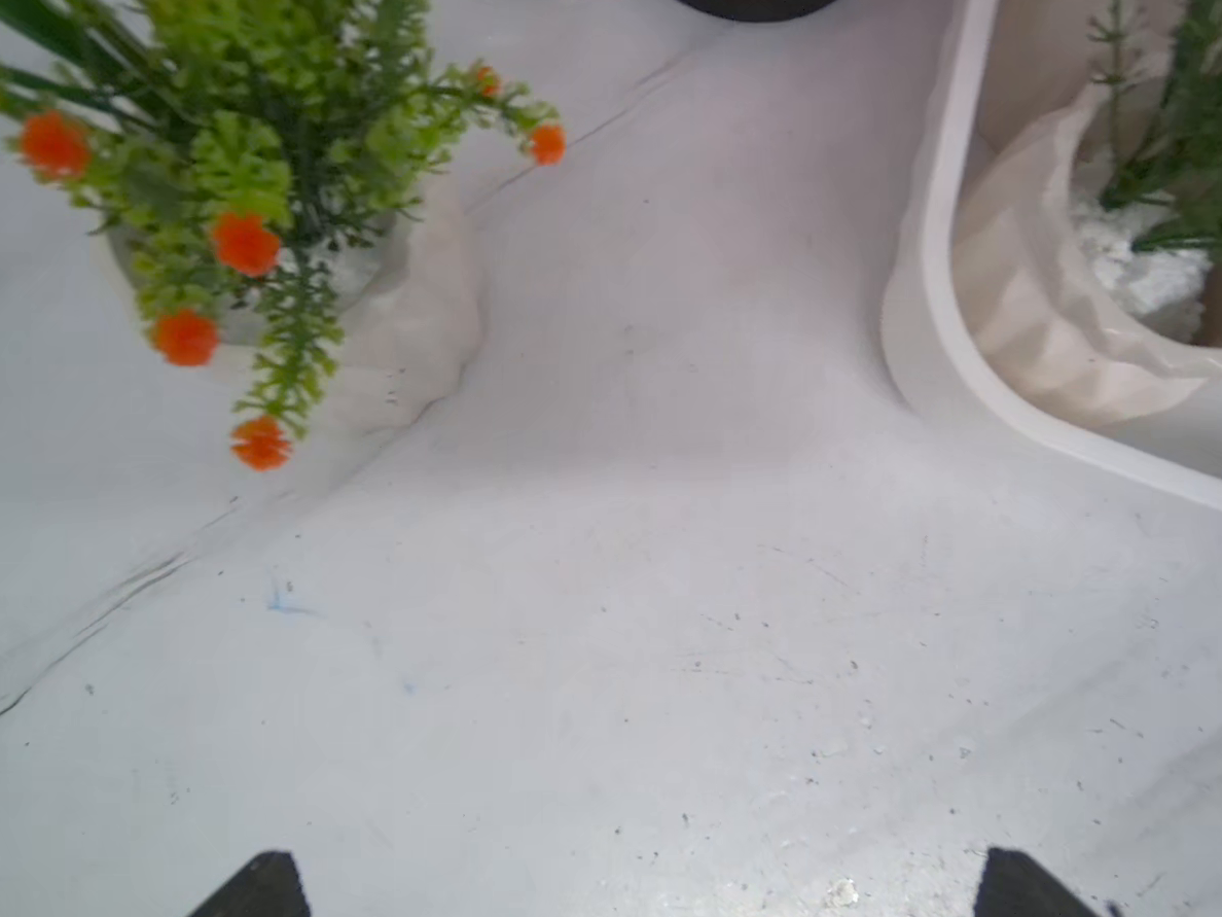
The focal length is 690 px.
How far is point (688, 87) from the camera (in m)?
0.26
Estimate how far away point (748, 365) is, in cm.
25.5
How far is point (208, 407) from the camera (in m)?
0.24
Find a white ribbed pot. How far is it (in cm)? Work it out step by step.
Location: (1061, 344)
Endpoints: (995, 161), (1182, 399)
Span in the image = sqrt((1182 - 995)^2 + (399 - 161)^2) = 303 px
Actual span: about 8.4 cm
Depth = focal length * actual span / span in the image = 690 * 8.4 / 303 = 19.1 cm
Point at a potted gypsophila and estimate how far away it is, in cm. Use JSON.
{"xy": [252, 116], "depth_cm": 11.9}
